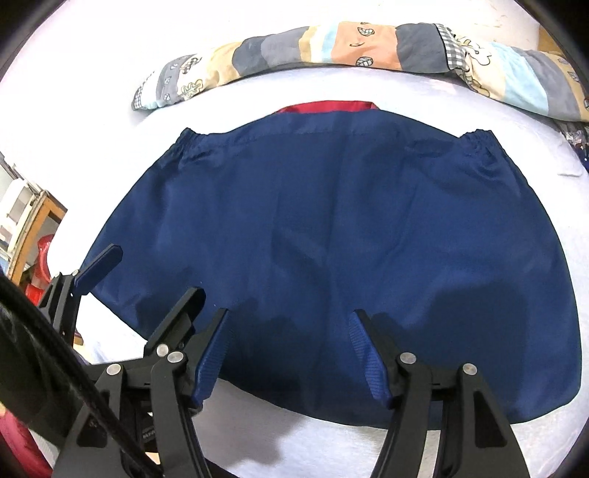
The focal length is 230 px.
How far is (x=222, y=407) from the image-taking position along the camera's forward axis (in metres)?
0.15

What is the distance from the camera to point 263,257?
185 millimetres

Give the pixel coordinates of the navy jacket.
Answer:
(331, 235)

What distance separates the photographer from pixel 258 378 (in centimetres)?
14.8

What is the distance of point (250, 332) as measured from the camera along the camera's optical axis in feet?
0.53

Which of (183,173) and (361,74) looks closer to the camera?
(183,173)

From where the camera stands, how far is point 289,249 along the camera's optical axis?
0.597 feet

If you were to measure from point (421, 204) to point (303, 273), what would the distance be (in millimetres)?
118

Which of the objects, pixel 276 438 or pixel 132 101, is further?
pixel 132 101

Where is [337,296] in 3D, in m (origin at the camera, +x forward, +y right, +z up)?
(0.158, 0.035, -0.031)

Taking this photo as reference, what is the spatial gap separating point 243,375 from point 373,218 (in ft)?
0.53

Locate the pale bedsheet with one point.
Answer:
(110, 121)

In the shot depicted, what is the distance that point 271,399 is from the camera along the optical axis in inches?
5.67

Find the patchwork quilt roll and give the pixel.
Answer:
(295, 47)

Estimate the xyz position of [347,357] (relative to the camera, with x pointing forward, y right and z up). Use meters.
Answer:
(0.135, 0.039, -0.070)

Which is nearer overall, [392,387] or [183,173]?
[392,387]

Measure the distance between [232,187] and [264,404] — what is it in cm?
21.0

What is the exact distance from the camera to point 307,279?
16.9 centimetres

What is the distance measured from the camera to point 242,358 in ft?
0.51

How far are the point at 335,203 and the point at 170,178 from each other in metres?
0.24
